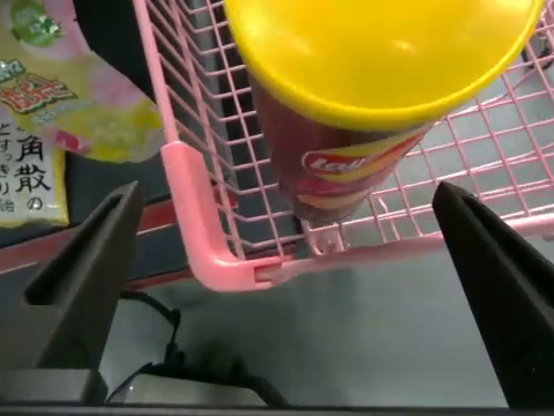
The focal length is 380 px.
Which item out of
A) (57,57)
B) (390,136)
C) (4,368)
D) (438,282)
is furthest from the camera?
(438,282)

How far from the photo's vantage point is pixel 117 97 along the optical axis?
0.323 metres

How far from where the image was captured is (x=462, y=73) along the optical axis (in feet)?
0.250

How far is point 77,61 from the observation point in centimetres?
27.5

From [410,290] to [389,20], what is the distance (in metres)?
0.855

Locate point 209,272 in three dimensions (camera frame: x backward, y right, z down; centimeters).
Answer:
(-17.0, -3.1, 2.9)

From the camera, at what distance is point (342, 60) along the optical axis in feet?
0.242

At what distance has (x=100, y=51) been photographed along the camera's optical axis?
0.285 m

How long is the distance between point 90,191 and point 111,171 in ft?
0.117

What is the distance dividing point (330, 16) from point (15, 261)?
56.9 cm

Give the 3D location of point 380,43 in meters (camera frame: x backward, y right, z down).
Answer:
(-0.074, 0.020, -0.032)

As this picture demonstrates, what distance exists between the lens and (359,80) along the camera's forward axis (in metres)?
0.075

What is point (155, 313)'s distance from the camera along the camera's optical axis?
960mm

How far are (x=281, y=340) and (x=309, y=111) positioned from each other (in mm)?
893

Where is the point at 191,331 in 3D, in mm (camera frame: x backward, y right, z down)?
(-944, -220, 313)

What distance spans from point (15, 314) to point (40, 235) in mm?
451

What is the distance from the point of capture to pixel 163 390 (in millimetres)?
727

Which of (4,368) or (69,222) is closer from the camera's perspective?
(4,368)

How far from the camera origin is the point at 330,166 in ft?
0.388

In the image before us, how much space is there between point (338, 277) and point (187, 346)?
0.419 meters

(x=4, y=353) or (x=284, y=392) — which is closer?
(x=4, y=353)

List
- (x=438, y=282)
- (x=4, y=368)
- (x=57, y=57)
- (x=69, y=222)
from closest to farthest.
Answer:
(x=4, y=368), (x=57, y=57), (x=69, y=222), (x=438, y=282)

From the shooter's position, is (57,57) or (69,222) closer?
(57,57)
